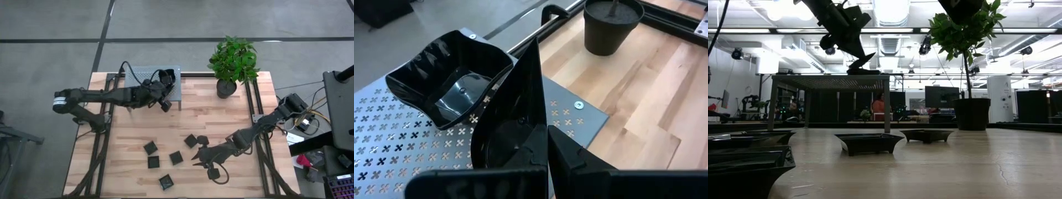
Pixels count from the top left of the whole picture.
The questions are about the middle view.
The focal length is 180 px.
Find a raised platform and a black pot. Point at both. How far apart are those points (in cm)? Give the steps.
Raised platform: pixel (387, 138), depth: about 16.5 cm
Black pot: pixel (612, 25), depth: about 35.7 cm
Gap across the image: about 35.0 cm
Depth gap = 35.7 - 16.5 = 19.2 cm
Straight-line distance = sqrt(gap across the image^2 + depth gap^2) = sqrt(35.0^2 + 19.2^2) = 39.9 cm
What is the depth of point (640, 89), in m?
0.39
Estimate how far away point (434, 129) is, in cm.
16.8
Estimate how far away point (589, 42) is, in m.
0.43
